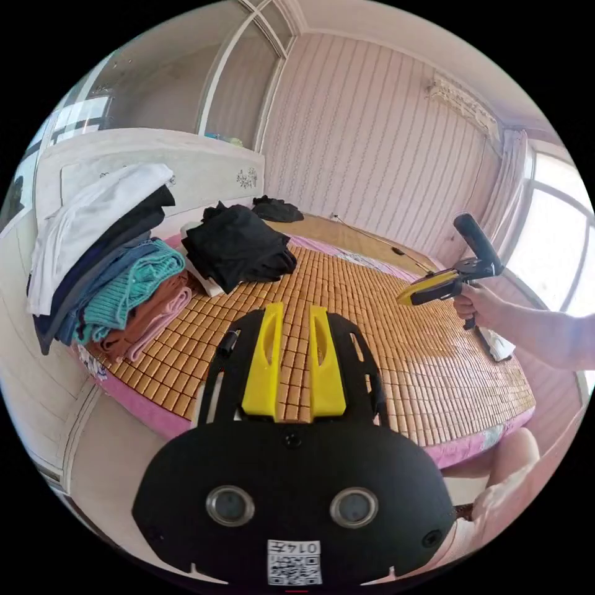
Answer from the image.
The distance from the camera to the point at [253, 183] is 1426mm.
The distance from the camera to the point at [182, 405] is 246mm.
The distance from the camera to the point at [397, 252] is 1370mm.
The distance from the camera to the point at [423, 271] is 1186mm.
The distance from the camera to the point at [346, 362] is 79mm.
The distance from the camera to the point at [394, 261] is 1171mm.
